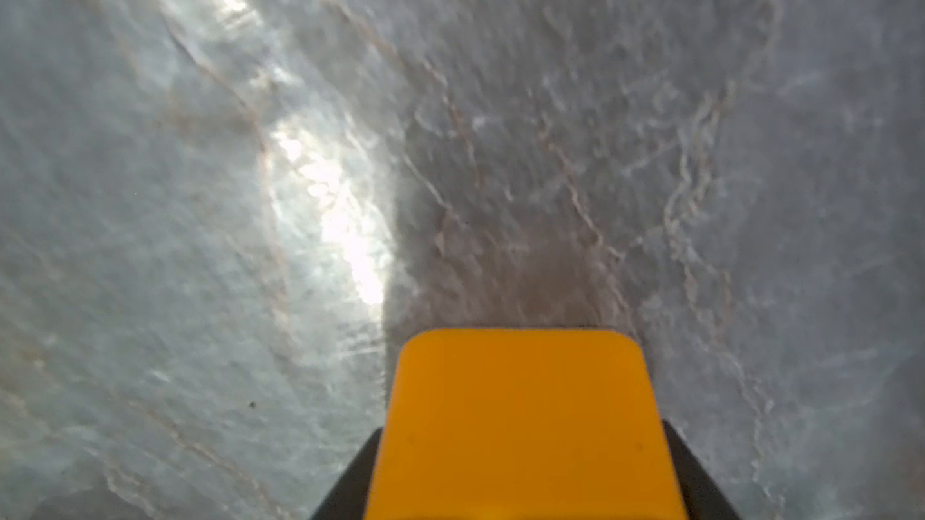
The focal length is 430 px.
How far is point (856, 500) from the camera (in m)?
0.122
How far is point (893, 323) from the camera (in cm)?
8.7
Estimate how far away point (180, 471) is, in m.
0.106
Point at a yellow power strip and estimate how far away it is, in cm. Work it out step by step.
Location: (522, 409)
Endpoints: (375, 461), (672, 461)
Size in pixels = 672 - 375 = 297 px
True size ≈ 4.6 cm
Distance from the camera = focal length × true size / size in pixels = 430 × 4.6 / 297 = 6.7 cm
